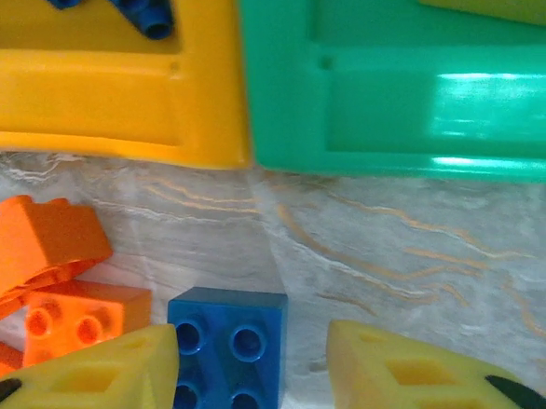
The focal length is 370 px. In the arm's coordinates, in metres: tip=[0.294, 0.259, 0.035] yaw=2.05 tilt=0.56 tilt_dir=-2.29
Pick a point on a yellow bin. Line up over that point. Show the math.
Yellow bin: at (46, 78)
Going straight down, the gripper lands at: (254, 338)
Gap right in the picture ≈ -0.041 m
Gap up in the picture ≈ 0.063 m
Picture right, in the arm's axes = (cos(yaw), sin(yaw)) = (cos(2.05), sin(2.05)) = (-0.461, 0.887)
Picture up, in the arm's axes = (-sin(yaw), cos(yaw)) = (-0.887, -0.461)
Move = gap right × picture right + gap up × picture up = -0.041 × (-0.461, 0.887) + 0.063 × (-0.887, -0.461) = (-0.037, -0.065) m
Target = tip + move = (0.294, 0.259) + (-0.037, -0.065) = (0.257, 0.194) m
Distance to move = √((-0.037)² + (-0.065)²) = 0.075 m
Lined up to begin with (within 0.02 m)? 0.075 ≥ 0.02, so no
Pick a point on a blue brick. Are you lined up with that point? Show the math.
Blue brick: at (230, 330)
Going straight down, the gripper lands at: (254, 338)
Gap right in the picture ≈ -0.007 m
Gap up in the picture ≈ 0.001 m
Picture right, in the arm's axes = (cos(yaw), sin(yaw)) = (cos(2.05), sin(2.05)) = (-0.461, 0.887)
Picture up, in the arm's axes = (-sin(yaw), cos(yaw)) = (-0.887, -0.461)
Move = gap right × picture right + gap up × picture up = -0.007 × (-0.461, 0.887) + 0.001 × (-0.887, -0.461) = (0.002, -0.007) m
Target = tip + move = (0.294, 0.259) + (0.002, -0.007) = (0.296, 0.252) m
Distance to move = √(0.002² + (-0.007)²) = 0.007 m
Lined up (within 0.02 m)? 0.007 < 0.02, so yes
